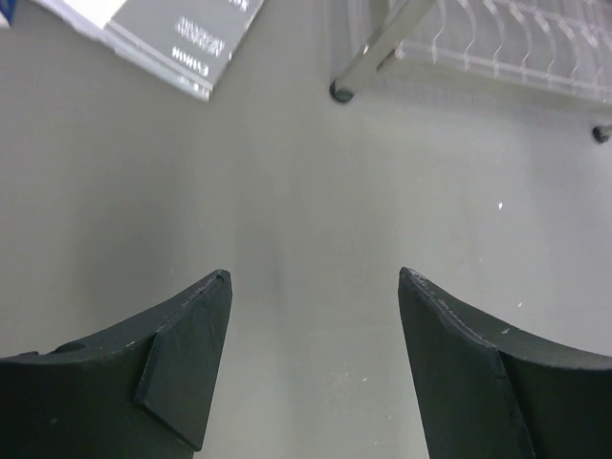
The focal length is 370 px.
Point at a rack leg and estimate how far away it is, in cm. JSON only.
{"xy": [406, 14], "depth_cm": 25.6}
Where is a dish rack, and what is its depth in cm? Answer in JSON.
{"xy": [542, 52], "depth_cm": 40.5}
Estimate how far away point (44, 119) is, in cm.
26.4
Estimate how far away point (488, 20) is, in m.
0.38
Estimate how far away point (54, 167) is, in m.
0.26
